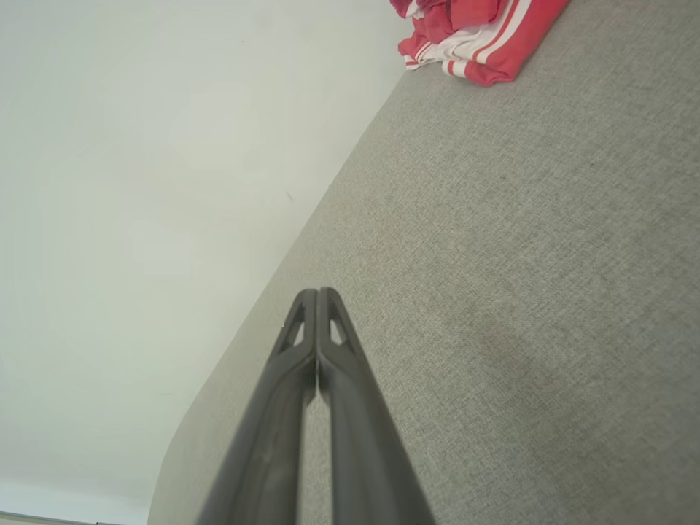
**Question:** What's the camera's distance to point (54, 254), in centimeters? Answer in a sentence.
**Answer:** Measured from the camera, point (54, 254) is 59.9cm away.

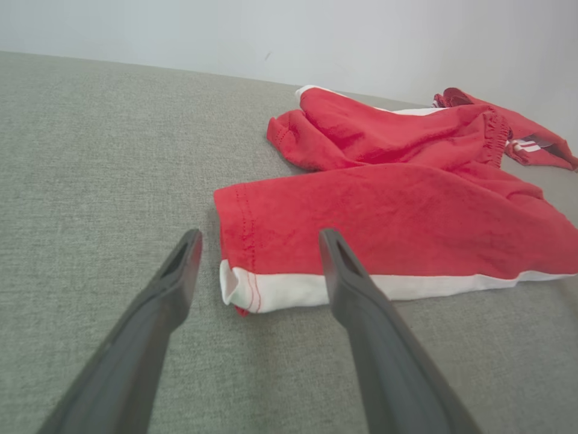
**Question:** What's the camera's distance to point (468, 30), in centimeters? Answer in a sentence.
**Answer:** Measured from the camera, point (468, 30) is 67.7cm away.

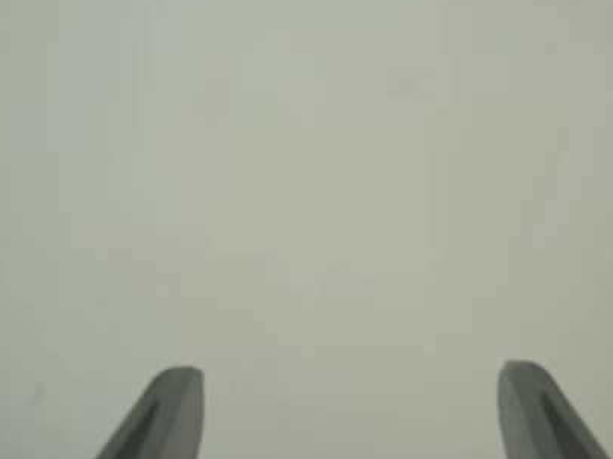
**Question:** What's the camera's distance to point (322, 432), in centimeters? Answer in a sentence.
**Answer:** Measured from the camera, point (322, 432) is 54.1cm away.

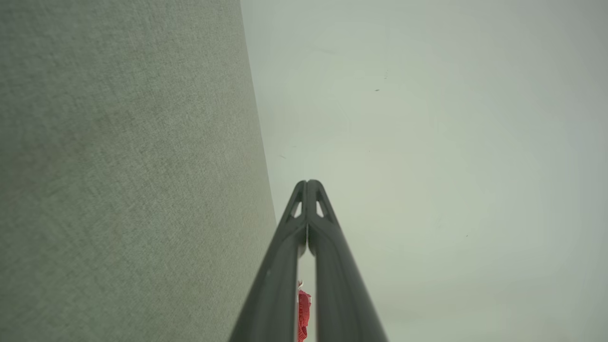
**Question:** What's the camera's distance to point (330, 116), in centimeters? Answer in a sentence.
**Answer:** Measured from the camera, point (330, 116) is 57.5cm away.

